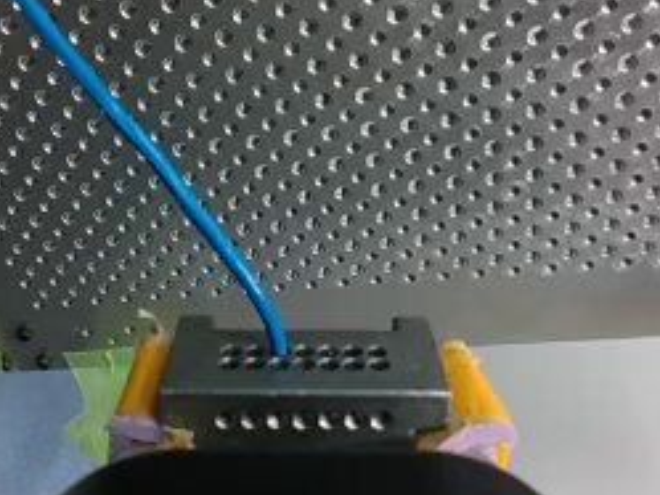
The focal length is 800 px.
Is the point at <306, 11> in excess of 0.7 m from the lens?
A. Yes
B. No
B

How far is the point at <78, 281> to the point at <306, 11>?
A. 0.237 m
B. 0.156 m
A

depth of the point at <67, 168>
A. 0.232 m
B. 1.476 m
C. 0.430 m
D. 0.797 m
C

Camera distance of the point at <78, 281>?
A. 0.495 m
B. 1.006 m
A

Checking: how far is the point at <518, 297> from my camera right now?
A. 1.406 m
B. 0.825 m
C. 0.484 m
C

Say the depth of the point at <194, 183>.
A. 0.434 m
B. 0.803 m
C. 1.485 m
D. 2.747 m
A

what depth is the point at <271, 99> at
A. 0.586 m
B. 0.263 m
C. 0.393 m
C

